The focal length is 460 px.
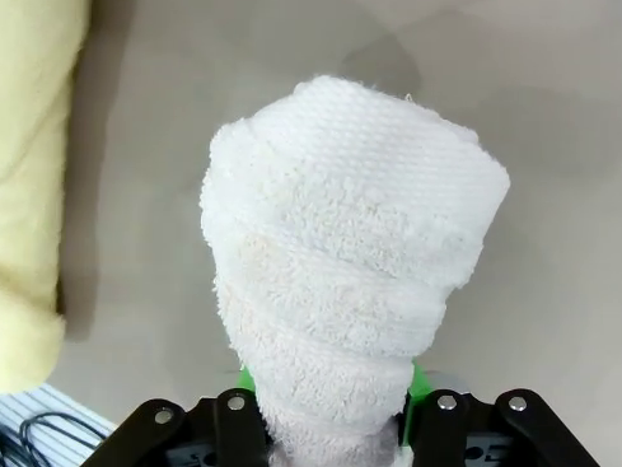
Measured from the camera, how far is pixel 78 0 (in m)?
0.157

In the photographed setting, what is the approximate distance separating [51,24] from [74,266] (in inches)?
5.09

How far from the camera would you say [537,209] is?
169mm

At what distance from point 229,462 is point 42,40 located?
161 millimetres

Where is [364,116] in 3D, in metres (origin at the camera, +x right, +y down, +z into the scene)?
(0.010, -0.023, 0.089)

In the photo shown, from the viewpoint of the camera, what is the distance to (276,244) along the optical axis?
0.096 m

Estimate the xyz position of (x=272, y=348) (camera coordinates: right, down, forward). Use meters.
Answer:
(-0.009, 0.026, 0.102)

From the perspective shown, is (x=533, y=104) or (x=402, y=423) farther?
(x=533, y=104)

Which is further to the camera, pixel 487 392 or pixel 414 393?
pixel 487 392

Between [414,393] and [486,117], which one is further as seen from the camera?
[486,117]

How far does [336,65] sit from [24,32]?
4.80 inches

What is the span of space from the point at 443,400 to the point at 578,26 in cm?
14.4

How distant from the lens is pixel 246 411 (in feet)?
0.332

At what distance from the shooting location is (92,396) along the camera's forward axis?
258 mm

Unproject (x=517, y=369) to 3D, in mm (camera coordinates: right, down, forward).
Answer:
(94, 63, 193)

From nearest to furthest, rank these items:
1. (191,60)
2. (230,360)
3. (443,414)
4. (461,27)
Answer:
(443,414), (461,27), (191,60), (230,360)

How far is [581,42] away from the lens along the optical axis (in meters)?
0.145

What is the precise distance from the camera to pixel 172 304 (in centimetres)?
22.0

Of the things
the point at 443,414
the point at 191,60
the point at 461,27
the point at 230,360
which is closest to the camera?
the point at 443,414

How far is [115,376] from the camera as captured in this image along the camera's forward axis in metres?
0.246

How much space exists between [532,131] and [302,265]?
0.118m

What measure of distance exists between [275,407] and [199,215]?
115 mm

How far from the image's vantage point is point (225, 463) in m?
0.084
